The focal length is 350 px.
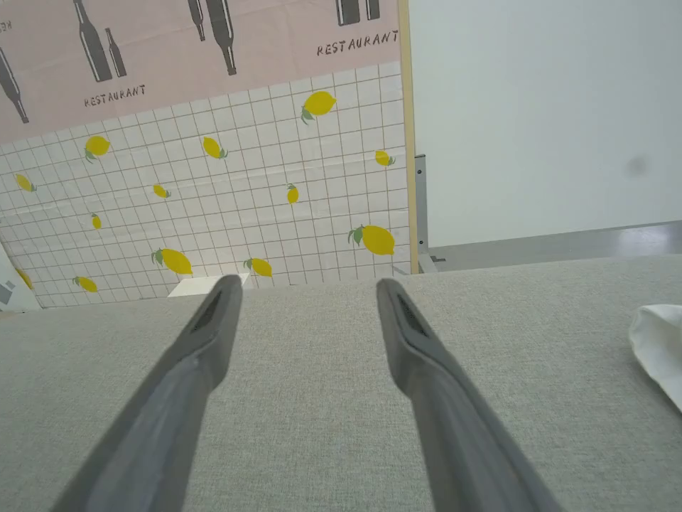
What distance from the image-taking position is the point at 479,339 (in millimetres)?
306

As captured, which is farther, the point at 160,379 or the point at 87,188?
the point at 87,188

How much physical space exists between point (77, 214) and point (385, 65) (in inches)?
36.53

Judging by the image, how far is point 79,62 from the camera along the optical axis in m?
0.76

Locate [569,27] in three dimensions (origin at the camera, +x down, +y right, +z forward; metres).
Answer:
(-0.539, 0.538, 0.866)

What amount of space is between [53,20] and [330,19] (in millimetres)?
655

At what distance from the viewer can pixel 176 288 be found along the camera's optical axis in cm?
96.5

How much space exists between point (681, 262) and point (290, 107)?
71.4cm

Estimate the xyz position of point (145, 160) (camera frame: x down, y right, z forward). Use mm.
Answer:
(-253, -511, 859)

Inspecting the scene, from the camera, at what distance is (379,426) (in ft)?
0.77

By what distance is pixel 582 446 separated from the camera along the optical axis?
0.683ft

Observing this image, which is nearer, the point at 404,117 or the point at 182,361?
the point at 182,361

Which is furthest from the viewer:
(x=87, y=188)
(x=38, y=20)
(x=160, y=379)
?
(x=87, y=188)

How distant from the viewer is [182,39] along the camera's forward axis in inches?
29.19

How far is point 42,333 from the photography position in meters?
0.42

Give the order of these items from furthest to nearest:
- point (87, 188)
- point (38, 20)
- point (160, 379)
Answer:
1. point (87, 188)
2. point (38, 20)
3. point (160, 379)

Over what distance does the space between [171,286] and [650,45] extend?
55.11 inches

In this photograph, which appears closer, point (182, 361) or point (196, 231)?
point (182, 361)

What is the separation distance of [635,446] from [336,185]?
0.75 meters

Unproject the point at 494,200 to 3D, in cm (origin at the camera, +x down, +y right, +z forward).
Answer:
(-15.8, 43.7, 105.8)

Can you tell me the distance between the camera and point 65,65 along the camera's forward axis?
757 mm

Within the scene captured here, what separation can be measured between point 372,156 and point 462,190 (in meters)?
0.34

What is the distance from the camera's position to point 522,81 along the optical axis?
3.023ft
